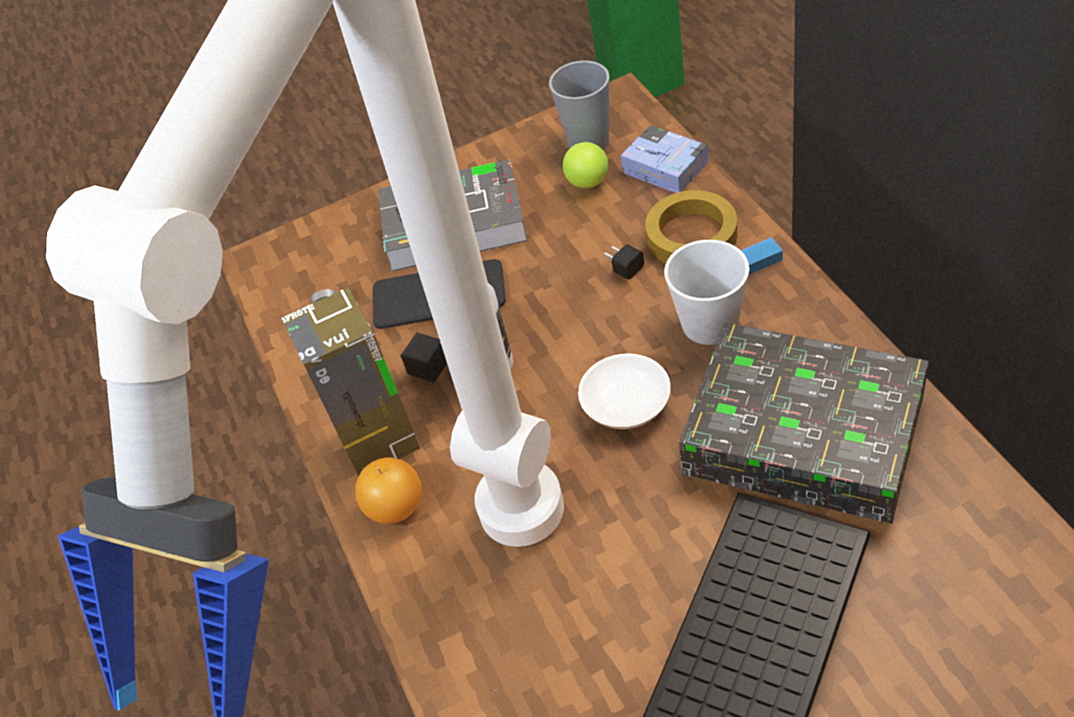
The distance from the camera to the ball located at (585, 164) is 1.44 metres.
The distance from the camera to the box located at (805, 421) is 1.13 metres.
The distance from the camera to the cup located at (705, 280) is 1.30 metres.
The distance from the camera to the point at (640, 418) is 1.23 metres.
The distance from the camera to the point at (558, 435) is 1.24 metres.
The distance from the camera to the point at (299, 82) is 3.05 metres.
